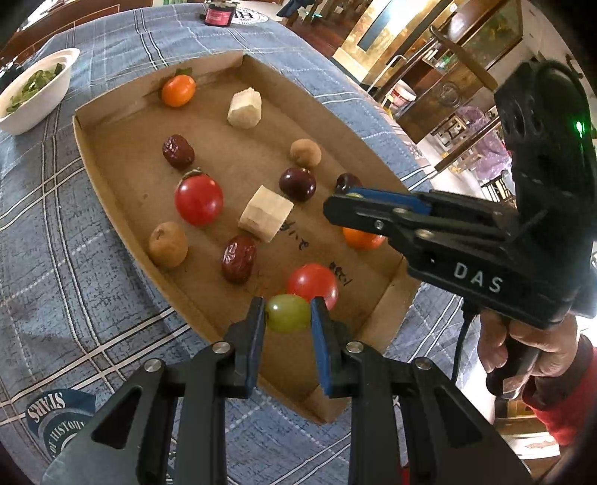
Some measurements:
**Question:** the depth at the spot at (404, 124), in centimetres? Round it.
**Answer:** 69 cm

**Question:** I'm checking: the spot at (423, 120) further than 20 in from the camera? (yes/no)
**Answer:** Yes

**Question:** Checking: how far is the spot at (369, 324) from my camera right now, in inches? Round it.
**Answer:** 7 in

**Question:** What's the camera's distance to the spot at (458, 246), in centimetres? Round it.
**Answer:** 7 cm

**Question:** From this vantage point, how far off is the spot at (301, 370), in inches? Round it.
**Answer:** 6 in

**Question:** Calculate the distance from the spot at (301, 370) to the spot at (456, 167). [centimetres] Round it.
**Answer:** 294 cm

